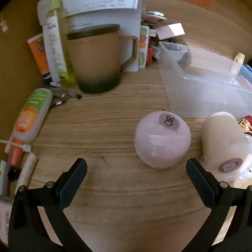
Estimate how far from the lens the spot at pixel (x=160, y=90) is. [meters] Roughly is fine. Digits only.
0.21

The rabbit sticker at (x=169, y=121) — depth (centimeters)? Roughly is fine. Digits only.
11

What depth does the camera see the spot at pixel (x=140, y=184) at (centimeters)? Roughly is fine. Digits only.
12

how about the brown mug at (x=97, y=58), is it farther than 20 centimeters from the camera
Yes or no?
No

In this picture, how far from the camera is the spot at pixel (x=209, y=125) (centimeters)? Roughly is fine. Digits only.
11

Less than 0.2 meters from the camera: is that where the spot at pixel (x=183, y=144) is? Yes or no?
Yes

